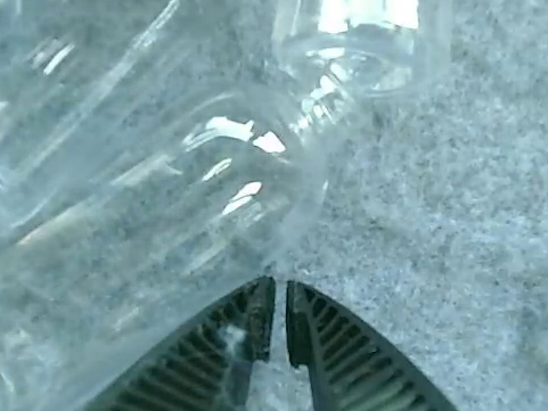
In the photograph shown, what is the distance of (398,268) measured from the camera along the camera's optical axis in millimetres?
134

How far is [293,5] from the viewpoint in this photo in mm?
143

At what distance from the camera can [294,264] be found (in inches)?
5.30

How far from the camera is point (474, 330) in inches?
5.19

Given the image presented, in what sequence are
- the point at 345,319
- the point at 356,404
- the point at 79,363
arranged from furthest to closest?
the point at 79,363, the point at 345,319, the point at 356,404

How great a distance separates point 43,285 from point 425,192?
3.98 inches

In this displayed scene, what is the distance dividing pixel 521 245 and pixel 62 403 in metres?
0.124

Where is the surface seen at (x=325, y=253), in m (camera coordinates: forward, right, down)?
(0.135, 0.014, 0.013)

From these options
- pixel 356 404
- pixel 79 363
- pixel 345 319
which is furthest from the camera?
pixel 79 363

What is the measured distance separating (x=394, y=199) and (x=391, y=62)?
0.039 metres

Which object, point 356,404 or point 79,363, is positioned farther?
point 79,363

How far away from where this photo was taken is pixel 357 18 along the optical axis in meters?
0.142

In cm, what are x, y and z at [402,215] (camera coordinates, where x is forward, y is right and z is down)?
(13.6, 3.5, 0.3)

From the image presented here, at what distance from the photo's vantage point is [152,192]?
137 millimetres

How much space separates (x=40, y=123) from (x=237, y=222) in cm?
5.7

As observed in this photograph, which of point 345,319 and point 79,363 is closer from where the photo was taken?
point 345,319

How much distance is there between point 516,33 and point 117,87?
0.366 ft

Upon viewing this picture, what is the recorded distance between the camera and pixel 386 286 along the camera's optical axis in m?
0.134

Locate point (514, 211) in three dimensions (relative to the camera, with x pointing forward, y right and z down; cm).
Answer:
(13.5, 6.5, 0.2)

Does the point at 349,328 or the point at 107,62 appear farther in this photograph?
the point at 107,62

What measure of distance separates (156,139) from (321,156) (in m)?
0.044

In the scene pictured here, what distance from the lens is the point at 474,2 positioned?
0.142 metres

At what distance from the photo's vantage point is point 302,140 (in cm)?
13.8
